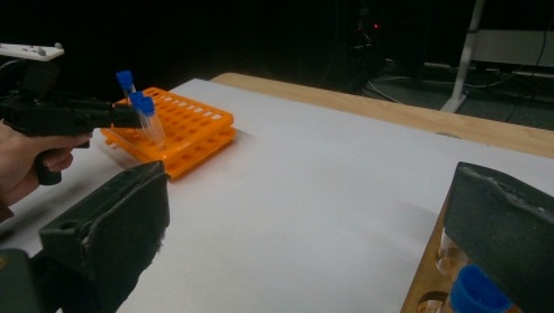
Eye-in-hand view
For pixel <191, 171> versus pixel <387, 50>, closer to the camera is pixel <191, 171>.
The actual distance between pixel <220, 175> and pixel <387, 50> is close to 197.1 cm.
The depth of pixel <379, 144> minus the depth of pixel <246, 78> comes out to -31.0 cm.
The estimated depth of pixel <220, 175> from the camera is 37.4 cm.
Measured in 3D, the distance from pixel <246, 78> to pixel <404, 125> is 39.5 cm.
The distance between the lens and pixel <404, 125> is 43.6 cm.
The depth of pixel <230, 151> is 41.4 cm.
